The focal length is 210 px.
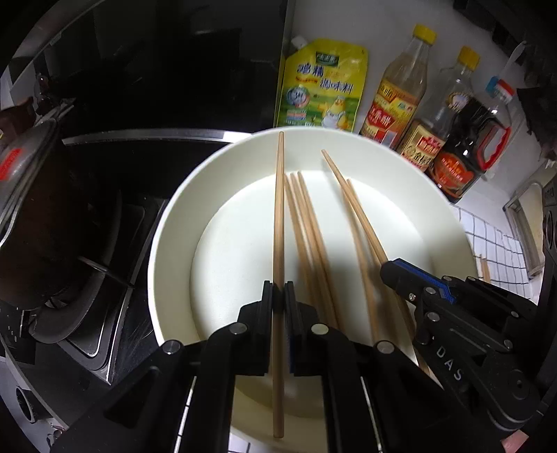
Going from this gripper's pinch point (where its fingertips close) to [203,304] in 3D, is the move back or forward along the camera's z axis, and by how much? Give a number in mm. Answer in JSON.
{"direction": "forward", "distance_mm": 35}

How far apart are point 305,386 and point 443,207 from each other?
0.750 ft

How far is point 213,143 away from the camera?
304 millimetres

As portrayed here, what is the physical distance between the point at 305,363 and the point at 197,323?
0.121 meters

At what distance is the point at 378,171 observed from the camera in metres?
0.230

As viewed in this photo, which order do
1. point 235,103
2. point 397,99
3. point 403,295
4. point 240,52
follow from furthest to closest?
point 235,103
point 397,99
point 240,52
point 403,295

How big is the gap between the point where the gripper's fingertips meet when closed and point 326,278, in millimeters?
70

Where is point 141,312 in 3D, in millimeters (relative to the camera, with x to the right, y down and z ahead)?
(-138, 79, 174)

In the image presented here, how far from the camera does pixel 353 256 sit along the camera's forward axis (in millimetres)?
201

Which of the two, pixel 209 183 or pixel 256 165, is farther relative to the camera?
pixel 256 165

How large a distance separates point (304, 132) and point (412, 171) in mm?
131

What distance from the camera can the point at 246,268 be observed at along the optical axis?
0.610ft

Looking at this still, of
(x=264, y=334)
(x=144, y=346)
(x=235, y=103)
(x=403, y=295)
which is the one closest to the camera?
(x=264, y=334)

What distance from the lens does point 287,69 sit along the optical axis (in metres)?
0.249

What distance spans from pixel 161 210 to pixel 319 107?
272 millimetres

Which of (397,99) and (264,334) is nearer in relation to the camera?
(264,334)

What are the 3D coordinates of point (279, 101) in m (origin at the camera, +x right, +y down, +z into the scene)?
(0.003, -0.203, 0.281)

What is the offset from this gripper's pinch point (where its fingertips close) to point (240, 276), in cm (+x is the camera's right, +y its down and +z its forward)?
(-3.2, 0.2, 5.1)

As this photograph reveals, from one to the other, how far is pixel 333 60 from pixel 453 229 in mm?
284

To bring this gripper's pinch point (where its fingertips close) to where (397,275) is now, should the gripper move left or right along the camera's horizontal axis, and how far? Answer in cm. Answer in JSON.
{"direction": "right", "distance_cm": 8.4}

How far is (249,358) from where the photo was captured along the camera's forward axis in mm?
68

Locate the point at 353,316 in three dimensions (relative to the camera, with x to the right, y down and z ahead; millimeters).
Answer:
(67, 73, 172)

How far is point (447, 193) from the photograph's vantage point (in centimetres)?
28.2

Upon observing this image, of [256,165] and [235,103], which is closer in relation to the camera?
[256,165]

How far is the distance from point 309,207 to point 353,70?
0.235 metres

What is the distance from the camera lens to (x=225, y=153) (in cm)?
17.8

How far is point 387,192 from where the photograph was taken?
0.239 metres
